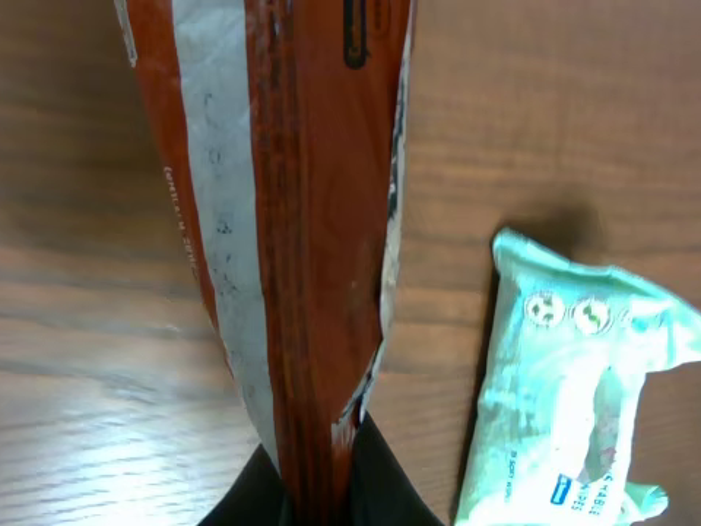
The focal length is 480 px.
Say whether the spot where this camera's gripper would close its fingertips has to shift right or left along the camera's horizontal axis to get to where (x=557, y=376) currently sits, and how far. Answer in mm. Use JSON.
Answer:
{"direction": "right", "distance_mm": 81}

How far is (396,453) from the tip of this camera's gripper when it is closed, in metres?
0.109

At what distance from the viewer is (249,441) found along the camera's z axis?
0.541ft

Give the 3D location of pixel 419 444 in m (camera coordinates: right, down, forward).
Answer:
(0.028, 0.075, 0.196)

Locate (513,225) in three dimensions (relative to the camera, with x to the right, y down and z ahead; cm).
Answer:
(6.8, -1.6, 20.4)

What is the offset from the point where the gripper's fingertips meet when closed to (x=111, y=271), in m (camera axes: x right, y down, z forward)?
(-0.066, -0.032, 0.045)

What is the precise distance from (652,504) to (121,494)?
0.636 feet

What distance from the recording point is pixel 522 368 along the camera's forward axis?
18.2cm

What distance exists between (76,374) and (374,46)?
0.133 m

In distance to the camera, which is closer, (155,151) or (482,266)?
(155,151)

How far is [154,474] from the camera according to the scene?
0.498 ft

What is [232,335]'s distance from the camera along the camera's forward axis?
6.0 centimetres

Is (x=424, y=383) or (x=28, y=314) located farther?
(x=424, y=383)

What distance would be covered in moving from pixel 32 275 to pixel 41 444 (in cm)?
5.2

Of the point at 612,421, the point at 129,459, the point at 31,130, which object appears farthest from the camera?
the point at 612,421

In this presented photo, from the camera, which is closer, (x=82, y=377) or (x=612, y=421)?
(x=82, y=377)

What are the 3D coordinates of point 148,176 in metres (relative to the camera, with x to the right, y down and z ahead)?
(-0.062, -0.027, 0.141)

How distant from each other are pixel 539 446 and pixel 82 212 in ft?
0.570

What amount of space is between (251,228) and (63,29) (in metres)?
0.117

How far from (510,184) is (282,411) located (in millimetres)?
167

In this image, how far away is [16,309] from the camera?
0.426 feet

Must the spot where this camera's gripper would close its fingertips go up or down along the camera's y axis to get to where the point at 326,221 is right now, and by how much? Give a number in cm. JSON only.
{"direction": "up", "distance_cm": 3.9}

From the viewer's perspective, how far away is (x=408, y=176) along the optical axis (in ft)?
0.590

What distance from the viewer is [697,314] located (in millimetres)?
172

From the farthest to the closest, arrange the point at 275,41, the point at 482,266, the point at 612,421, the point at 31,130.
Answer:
the point at 482,266, the point at 612,421, the point at 31,130, the point at 275,41

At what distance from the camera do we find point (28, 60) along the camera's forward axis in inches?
4.92

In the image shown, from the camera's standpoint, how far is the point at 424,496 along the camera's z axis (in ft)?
0.657
